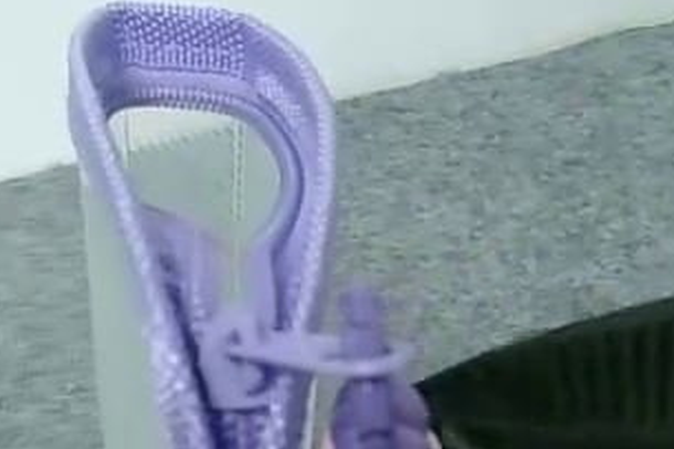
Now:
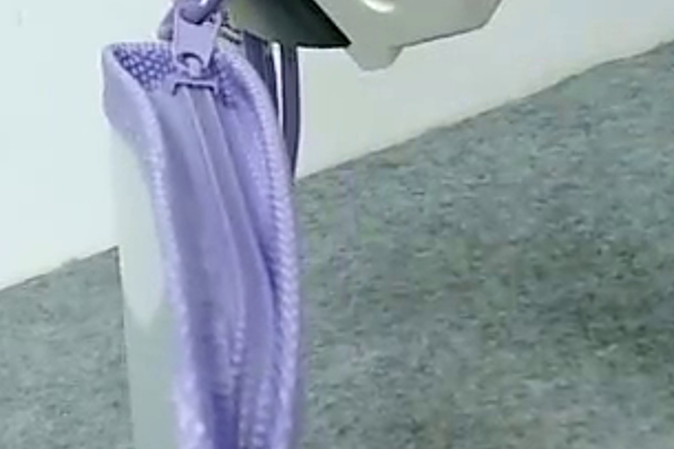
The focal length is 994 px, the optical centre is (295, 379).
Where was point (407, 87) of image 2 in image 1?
[428, 27]
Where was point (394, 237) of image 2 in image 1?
[394, 191]
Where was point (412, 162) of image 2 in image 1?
[419, 109]
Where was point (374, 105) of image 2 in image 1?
[391, 42]
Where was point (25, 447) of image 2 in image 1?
out of view
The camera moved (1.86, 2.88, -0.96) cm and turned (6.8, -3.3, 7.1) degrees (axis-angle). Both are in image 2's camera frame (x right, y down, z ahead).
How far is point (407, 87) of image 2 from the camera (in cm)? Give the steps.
Same point in image 1: (428, 27)
Lens distortion: small
Corrected for the turn = (428, 27) rotated by (-6.8, 3.3, -7.1) degrees = (445, 136)
Disparity in y = 136 − 87 = 49 px
Pixels from centre = 136 − 379 = -243 px
Depth = (focal length × move down − pixels from centre × move ahead) ÷ disparity = (994 × 2.88 − (-243) × (-0.96)) ÷ 49 = (2862.72 − 233.28) ÷ 49 = 2629.44 ÷ 49 = 53.7 cm
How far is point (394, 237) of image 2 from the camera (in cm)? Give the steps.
Same point in image 1: (394, 191)
Lens distortion: small
Corrected for the turn = (394, 191) rotated by (-6.8, 3.3, -7.1) degrees = (433, 296)
Disparity in y = 296 − 237 = 59 px
Pixels from centre = 296 − 379 = -83 px
Depth = (focal length × move down − pixels from centre × move ahead) ÷ disparity = (994 × 2.88 − (-83) × (-0.96)) ÷ 59 = (2862.72 − 79.68) ÷ 59 = 2783.04 ÷ 59 = 47.2 cm
